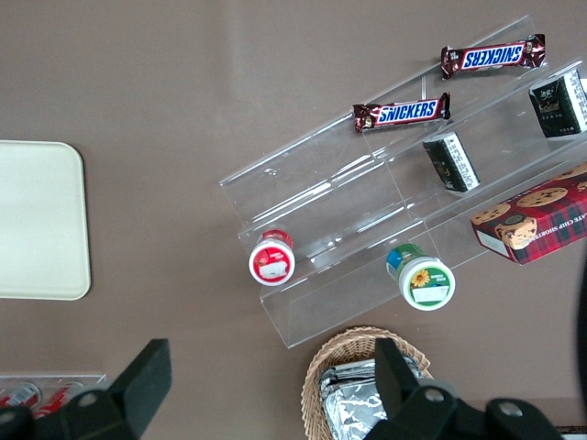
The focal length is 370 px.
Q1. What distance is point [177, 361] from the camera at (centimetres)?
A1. Roughly 63.0 centimetres from the viewpoint.

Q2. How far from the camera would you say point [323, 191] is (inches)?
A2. It's roughly 22.2 inches from the lens.

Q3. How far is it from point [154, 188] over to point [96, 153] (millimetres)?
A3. It comes to 99 millimetres.

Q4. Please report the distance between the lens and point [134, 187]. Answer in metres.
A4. It's 0.565 metres away.

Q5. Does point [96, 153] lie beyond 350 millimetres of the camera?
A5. yes

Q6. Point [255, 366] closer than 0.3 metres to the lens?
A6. no

